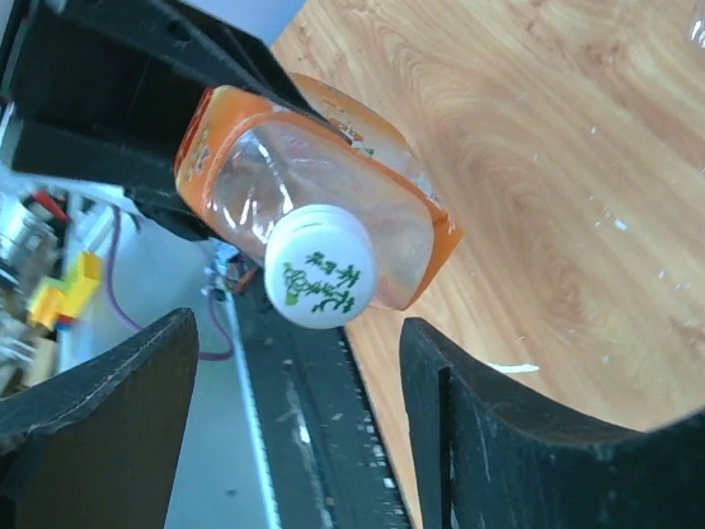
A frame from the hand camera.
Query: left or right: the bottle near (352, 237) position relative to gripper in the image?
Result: Right.
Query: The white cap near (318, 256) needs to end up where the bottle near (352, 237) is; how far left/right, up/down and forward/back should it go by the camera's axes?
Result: Right: 9 millimetres, up: 5 millimetres, forward: 0 millimetres.
